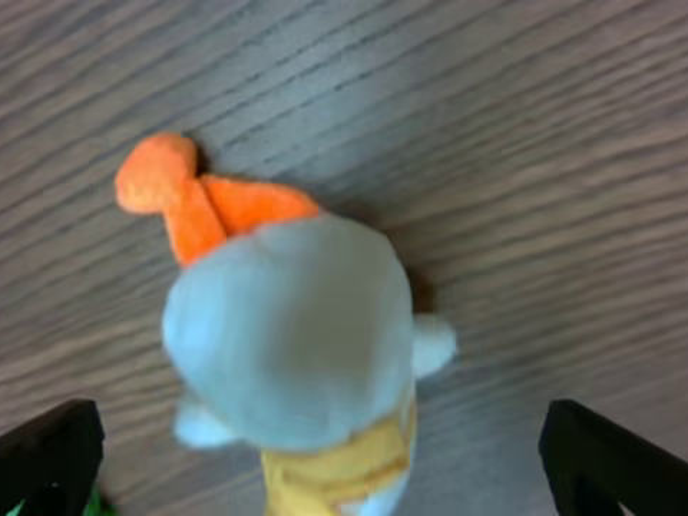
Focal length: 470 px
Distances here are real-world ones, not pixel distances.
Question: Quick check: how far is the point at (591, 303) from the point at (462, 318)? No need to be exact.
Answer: I'd say 5 centimeters.

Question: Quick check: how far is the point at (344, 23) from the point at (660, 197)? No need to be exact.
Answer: I'd say 13 centimeters.

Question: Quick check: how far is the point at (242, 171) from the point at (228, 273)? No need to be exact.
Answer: I'd say 6 centimeters.

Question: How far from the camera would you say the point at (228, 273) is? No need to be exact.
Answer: It's roughly 13 centimeters from the lens.

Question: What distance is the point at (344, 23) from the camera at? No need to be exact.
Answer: About 17 centimeters.

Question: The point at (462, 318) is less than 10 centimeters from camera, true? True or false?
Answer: False.

